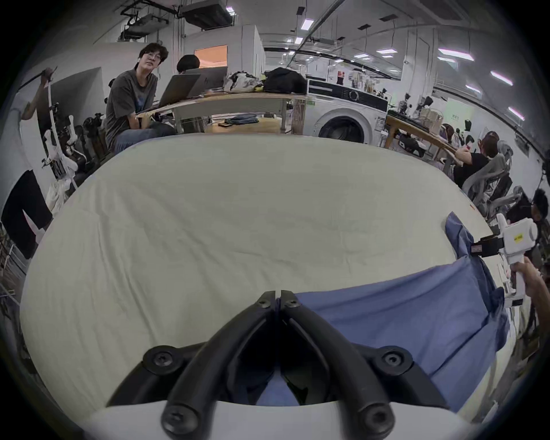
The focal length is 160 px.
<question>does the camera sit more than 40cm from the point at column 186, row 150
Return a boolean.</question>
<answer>true</answer>
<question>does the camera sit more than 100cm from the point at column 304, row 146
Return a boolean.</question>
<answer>false</answer>
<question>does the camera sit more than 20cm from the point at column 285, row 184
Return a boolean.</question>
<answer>true</answer>
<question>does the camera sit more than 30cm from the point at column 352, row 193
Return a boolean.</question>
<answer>true</answer>
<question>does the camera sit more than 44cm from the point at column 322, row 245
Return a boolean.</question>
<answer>false</answer>
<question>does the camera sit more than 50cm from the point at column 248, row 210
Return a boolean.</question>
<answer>false</answer>
